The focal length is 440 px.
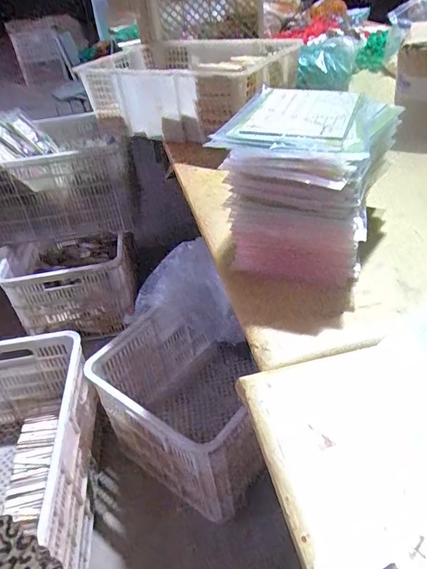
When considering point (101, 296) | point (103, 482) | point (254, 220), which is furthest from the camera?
point (101, 296)

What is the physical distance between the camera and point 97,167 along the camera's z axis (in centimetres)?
144.2

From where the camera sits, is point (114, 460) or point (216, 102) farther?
point (114, 460)

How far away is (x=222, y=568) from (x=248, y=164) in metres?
0.930

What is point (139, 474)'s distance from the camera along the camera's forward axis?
1185 mm

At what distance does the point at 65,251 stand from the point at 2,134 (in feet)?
1.724

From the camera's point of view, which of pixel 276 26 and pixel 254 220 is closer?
pixel 254 220

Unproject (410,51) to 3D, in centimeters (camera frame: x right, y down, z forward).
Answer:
(39.3, -46.5, 87.8)

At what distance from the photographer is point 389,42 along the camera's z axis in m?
1.396

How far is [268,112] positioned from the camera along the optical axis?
24.44 inches

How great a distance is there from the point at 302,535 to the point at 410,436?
13.0cm

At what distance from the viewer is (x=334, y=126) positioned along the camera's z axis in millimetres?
562

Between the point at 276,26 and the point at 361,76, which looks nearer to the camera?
the point at 361,76

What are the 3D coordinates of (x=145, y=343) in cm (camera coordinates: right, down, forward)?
(-20.6, 18.1, 134.2)

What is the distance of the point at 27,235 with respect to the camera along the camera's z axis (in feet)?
5.166

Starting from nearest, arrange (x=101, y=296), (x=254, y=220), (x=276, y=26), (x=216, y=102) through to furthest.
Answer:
(x=254, y=220) → (x=216, y=102) → (x=101, y=296) → (x=276, y=26)

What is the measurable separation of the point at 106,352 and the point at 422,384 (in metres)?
0.819

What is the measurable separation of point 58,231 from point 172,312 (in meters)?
0.575

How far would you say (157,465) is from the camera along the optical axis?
3.869 ft

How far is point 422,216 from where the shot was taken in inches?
27.97

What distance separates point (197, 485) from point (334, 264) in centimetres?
77.1

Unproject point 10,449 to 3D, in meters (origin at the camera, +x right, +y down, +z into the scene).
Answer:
(-0.565, 0.458, 1.223)

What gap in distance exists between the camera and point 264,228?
0.591 metres
